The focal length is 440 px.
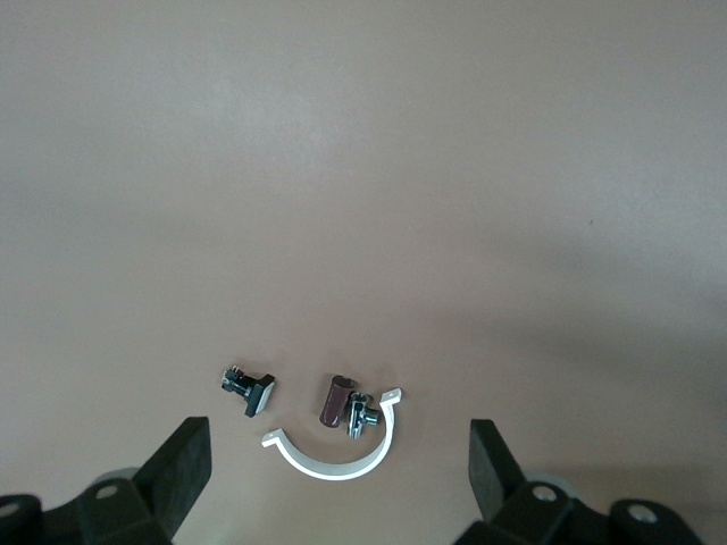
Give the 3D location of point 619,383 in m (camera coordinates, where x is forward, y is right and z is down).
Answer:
(0.542, 0.313, 0.131)

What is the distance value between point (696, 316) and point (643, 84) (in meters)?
0.27

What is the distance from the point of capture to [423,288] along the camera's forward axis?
21.14 inches

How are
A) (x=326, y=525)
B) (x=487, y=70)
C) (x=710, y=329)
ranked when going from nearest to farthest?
(x=487, y=70) < (x=710, y=329) < (x=326, y=525)

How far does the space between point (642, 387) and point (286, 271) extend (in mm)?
463

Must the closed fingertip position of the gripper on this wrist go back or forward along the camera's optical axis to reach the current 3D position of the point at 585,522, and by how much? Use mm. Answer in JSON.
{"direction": "back", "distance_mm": 62}

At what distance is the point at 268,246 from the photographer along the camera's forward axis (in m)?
0.54

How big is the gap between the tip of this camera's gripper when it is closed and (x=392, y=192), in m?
0.39

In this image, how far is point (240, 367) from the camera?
0.58 m

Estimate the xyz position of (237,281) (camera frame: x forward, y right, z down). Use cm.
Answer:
(55.6, -16.3, 0.5)

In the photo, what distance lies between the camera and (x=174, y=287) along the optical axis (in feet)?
1.86

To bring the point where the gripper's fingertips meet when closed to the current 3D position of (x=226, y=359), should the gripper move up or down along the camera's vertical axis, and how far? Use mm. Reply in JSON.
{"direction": "down", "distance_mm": 47}

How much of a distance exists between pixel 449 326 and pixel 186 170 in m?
0.37

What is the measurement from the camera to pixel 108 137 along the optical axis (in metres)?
0.53

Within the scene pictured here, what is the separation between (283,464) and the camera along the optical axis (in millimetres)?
612

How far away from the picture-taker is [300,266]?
545 mm

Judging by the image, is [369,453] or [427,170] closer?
[427,170]

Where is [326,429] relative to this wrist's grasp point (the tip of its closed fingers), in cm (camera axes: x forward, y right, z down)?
(43.0, -4.4, 14.4)

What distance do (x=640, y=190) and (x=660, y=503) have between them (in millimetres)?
412

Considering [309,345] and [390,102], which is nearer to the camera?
[390,102]

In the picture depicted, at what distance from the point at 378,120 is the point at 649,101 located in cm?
29.1

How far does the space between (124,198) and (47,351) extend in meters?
0.25

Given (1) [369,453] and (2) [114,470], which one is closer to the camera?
(1) [369,453]

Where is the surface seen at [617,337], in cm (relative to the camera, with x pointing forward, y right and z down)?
(52.9, 30.3, 7.3)

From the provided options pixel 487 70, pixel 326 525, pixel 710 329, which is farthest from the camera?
pixel 326 525

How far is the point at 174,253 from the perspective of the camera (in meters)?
0.56

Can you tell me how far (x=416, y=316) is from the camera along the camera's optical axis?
546mm
